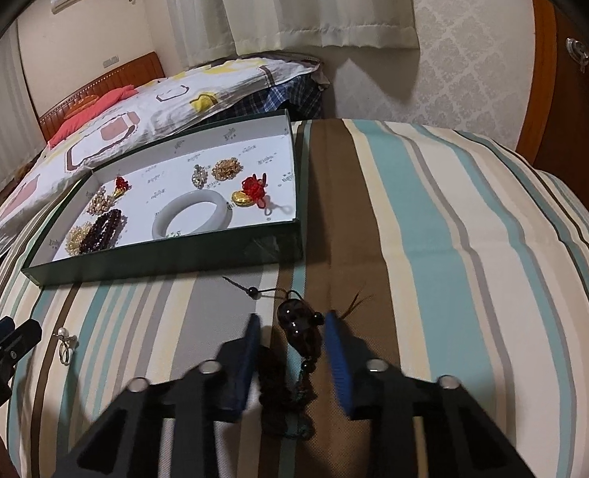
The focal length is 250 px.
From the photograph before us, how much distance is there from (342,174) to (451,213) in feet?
0.339

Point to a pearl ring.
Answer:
[65,346]

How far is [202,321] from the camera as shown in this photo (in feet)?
0.434

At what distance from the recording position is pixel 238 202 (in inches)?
7.88

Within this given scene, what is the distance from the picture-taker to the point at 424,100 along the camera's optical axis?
57.9 centimetres

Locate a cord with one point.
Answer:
[271, 290]

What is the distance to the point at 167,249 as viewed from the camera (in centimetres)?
13.9

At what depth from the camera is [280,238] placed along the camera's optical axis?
13.8cm

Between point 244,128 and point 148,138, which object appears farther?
point 148,138

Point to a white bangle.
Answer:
(194, 219)

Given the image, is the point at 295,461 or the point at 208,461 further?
the point at 295,461

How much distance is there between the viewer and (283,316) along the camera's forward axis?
4.69 inches

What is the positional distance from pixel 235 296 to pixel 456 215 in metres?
0.181

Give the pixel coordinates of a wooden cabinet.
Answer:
[579, 107]

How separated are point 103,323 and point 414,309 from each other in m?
0.214

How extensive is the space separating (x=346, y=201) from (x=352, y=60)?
769mm

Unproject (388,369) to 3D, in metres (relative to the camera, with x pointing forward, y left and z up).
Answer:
(0.064, -0.030, -0.040)

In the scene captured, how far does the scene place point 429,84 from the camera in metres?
0.532

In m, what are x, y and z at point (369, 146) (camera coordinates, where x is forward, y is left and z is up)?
(0.248, -0.082, 0.104)

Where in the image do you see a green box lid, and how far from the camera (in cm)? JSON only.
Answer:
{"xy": [168, 262], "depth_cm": 14.9}

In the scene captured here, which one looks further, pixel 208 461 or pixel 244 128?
pixel 244 128

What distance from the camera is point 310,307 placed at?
131 millimetres
